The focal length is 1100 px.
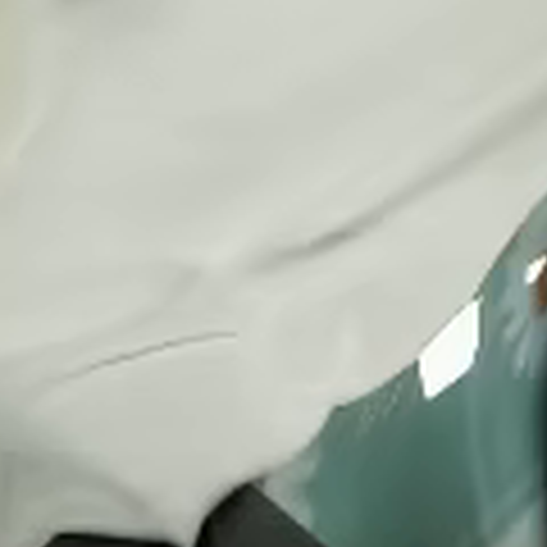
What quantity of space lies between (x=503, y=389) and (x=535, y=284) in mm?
69

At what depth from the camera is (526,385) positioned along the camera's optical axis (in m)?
0.67

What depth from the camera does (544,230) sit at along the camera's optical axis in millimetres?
675

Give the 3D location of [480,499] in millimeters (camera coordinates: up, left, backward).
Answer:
(-129, -119, -631)

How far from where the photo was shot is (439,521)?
0.59m

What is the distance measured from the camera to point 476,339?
24.05 inches

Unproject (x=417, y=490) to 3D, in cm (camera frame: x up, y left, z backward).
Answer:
(-11.2, -7.4, -56.9)

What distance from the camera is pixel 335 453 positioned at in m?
0.51

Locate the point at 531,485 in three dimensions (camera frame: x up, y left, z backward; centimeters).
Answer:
(-13.2, -16.0, -68.6)

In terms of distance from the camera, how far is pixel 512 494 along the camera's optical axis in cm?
66.4

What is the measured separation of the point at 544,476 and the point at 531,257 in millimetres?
145

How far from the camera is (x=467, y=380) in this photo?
60.5 centimetres

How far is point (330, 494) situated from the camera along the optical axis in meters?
0.50

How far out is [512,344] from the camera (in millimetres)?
647
